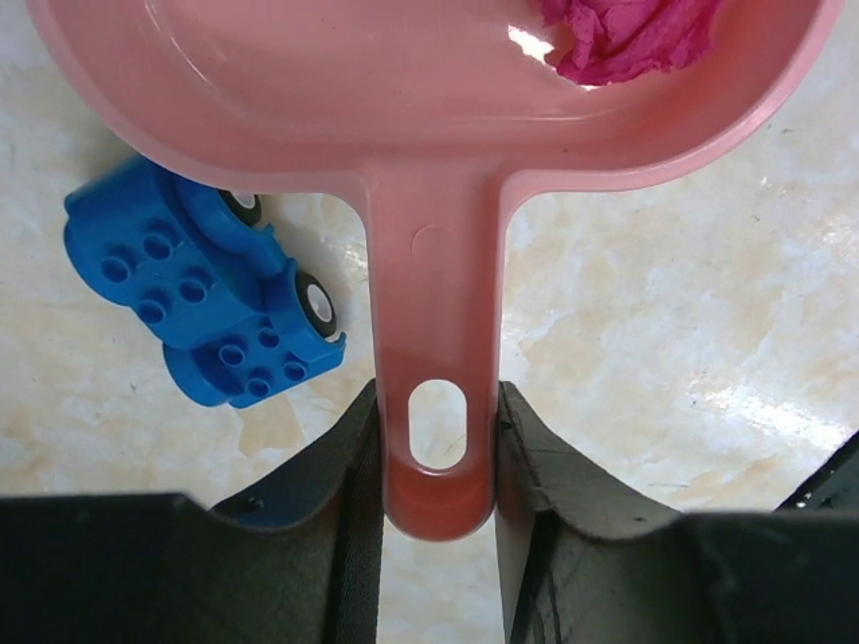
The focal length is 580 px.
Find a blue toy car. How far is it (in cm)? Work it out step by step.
Position in the image: (207, 302)
Endpoints: (107, 175), (295, 385)
Apparent size = √((295 − 107)² + (385 − 175)²) = 282 px
Actual size ≈ 9.1 cm
Distance from the camera = focal length × actual size ÷ apparent size = 580 × 9.1 ÷ 282 = 18.7 cm
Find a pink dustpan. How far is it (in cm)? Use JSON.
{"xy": [428, 81], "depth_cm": 12.4}
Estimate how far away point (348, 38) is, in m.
0.120
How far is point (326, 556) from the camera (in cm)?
6.2
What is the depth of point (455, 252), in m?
0.116
